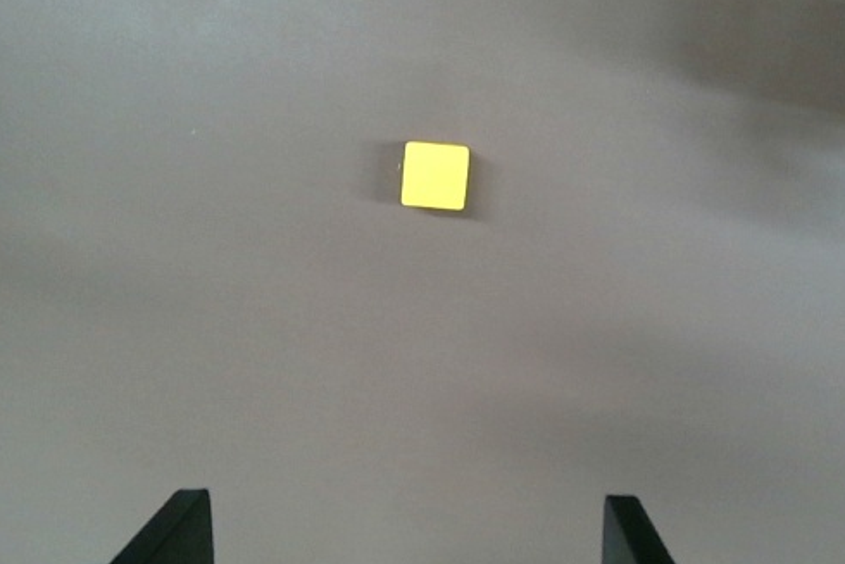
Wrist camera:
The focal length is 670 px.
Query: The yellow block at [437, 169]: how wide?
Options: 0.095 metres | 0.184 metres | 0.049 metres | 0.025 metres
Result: 0.049 metres
